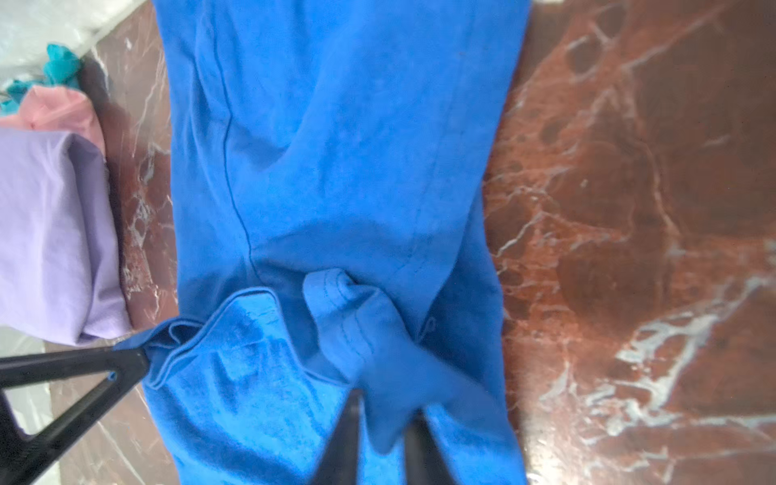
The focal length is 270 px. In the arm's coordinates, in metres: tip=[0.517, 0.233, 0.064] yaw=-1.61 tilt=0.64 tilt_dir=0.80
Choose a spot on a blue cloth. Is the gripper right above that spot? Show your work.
Blue cloth: at (335, 103)
Going straight down, the gripper lands at: (375, 399)
Offset right in the image ≈ -0.035 m
Offset up in the image ≈ 0.110 m
Image right, in the arm's axes = (cos(yaw), sin(yaw)) = (cos(-1.61), sin(-1.61)) = (-0.039, -0.999)
Image up, in the arm's axes = (-sin(yaw), cos(yaw)) = (0.999, -0.039)
Move = offset right · image right + offset up · image up = -0.035 · (-0.039, -0.999) + 0.110 · (0.999, -0.039) = (0.111, 0.031) m
New position = tip + move = (0.517, 0.233) + (0.111, 0.031) = (0.628, 0.264) m
Length of the move = √(0.111² + 0.031²) = 0.115 m
Lined up (within 0.02 m)? 0.115 ≥ 0.02, so no
